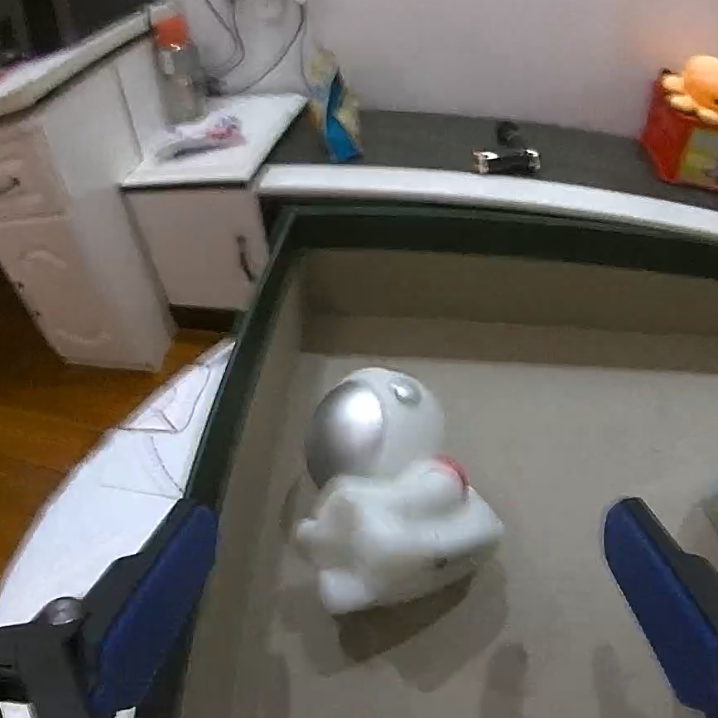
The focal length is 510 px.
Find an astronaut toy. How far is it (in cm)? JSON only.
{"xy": [392, 503], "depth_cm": 11.9}
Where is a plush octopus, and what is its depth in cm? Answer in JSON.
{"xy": [706, 80], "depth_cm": 75.4}
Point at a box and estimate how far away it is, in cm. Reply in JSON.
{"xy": [244, 345], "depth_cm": 15.2}
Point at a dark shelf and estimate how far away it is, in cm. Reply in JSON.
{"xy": [583, 146], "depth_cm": 99.7}
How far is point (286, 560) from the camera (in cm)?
15.6
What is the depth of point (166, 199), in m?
0.893
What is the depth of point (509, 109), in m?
1.059
